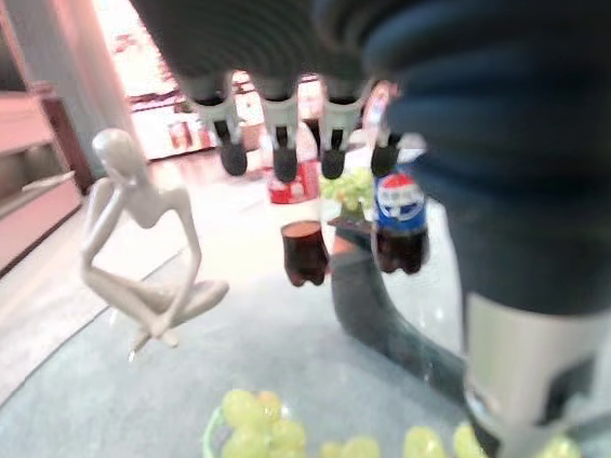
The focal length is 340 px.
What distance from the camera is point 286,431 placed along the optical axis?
20.0 cm

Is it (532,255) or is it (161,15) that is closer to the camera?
(532,255)

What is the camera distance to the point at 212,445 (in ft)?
0.69

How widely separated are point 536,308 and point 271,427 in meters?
0.19

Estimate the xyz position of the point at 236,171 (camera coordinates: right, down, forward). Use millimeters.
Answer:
(-34, -28, 169)

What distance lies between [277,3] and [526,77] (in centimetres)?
4.6

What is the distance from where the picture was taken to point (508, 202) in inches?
1.98

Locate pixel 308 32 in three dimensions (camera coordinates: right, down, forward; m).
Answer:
(0.001, -0.040, 0.074)

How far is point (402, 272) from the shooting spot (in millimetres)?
376

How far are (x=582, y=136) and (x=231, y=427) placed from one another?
9.05 inches

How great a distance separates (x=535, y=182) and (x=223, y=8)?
0.209 feet

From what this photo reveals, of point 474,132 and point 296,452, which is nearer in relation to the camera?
point 474,132

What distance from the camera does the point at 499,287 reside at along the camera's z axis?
5.7cm

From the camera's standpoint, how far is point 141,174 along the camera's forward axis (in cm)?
32.0

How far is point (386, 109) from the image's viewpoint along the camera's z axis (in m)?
0.06

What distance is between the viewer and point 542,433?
0.06 metres

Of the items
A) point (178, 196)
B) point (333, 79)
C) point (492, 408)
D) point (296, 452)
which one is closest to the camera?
point (492, 408)

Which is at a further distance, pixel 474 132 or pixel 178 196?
pixel 178 196

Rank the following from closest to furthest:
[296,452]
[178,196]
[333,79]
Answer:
[333,79], [296,452], [178,196]

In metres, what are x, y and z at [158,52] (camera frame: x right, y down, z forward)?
(-0.034, -0.041, 0.083)

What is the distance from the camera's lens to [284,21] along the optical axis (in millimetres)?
71

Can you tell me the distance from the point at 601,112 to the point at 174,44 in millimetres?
80

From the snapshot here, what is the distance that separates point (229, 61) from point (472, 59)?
0.06m
